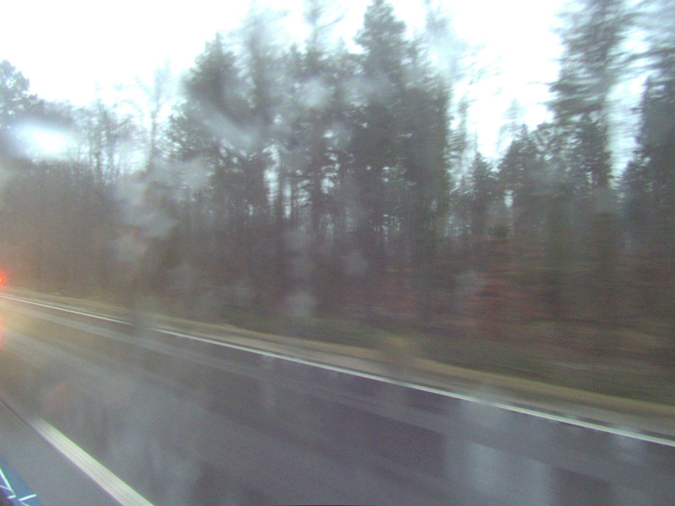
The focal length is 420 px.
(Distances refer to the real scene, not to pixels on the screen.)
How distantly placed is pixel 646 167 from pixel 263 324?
2027 centimetres

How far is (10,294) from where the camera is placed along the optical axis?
13.7m

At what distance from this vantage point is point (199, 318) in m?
17.9

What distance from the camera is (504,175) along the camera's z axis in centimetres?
1660

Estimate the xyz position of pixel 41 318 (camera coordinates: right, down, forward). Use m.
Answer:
(-7.48, 1.61, 10.47)

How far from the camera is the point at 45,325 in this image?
9924mm

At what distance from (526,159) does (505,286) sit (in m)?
5.03

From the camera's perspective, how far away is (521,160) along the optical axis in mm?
17807

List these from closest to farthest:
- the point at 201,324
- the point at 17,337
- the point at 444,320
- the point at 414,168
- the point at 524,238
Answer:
1. the point at 17,337
2. the point at 201,324
3. the point at 524,238
4. the point at 444,320
5. the point at 414,168

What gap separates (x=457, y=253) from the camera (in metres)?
15.4

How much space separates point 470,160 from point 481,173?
20020 mm

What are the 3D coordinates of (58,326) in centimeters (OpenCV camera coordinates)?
(-676, 173, 1003)

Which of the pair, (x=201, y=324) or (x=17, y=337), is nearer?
(x=17, y=337)

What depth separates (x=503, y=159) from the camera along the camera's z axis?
16.5 meters

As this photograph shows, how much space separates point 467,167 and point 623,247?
5.72 metres

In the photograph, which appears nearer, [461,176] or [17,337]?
[17,337]

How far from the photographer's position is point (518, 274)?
17571 millimetres

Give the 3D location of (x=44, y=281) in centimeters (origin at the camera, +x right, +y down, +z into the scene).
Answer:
(-2455, 232, 3476)

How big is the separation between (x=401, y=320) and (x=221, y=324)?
8178 millimetres

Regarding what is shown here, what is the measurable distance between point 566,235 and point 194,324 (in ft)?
51.4

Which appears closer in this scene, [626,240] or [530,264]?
[626,240]

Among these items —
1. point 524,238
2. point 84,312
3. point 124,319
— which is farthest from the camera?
point 524,238

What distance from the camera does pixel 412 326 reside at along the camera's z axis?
73.6 feet
